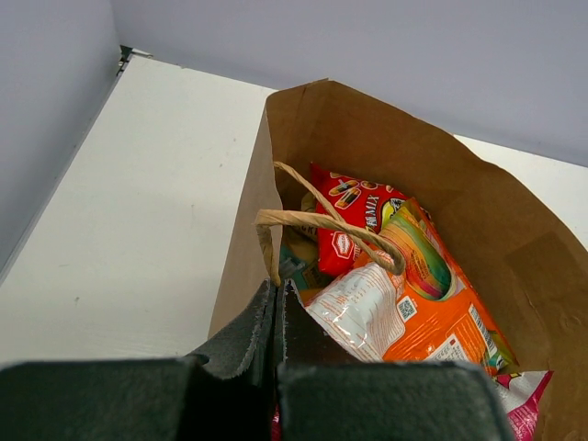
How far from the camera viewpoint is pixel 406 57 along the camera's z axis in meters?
0.66

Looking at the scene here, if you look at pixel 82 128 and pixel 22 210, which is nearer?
pixel 22 210

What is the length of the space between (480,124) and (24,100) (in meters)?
0.81

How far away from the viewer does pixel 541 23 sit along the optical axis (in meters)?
0.60

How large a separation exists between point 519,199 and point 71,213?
497 millimetres

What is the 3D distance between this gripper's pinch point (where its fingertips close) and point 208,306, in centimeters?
31.9

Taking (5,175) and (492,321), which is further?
(5,175)

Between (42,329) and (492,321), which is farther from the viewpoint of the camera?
(42,329)

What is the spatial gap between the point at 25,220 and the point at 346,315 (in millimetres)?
478

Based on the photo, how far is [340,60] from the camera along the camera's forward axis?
675mm

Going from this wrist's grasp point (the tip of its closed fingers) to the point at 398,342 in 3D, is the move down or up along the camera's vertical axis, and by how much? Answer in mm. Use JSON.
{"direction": "down", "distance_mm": 42}

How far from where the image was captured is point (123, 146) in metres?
0.54

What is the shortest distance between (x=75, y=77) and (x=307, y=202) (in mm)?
488

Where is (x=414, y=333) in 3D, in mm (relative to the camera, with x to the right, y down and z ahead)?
(67, 63, 207)

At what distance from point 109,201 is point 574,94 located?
867 mm

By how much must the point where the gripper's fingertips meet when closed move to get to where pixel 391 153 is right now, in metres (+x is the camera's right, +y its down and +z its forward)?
(0.075, -0.075, 0.111)

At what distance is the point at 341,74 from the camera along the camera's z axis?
700mm

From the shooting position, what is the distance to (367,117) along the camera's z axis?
9.39 inches

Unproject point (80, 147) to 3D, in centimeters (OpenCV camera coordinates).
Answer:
(-32.3, -11.2, 52.2)

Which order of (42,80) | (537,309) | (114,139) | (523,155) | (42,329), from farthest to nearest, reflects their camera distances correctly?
1. (523,155)
2. (114,139)
3. (42,80)
4. (42,329)
5. (537,309)

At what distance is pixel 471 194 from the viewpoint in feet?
0.83

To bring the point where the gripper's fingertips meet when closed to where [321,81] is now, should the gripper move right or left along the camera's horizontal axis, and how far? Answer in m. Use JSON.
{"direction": "right", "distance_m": 0.021}

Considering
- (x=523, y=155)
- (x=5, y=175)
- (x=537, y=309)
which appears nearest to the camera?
(x=537, y=309)

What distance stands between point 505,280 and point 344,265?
0.13m

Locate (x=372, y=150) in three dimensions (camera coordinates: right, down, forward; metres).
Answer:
(0.053, -0.053, 0.261)

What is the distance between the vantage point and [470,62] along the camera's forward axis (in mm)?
663

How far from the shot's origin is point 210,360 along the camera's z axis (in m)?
0.07
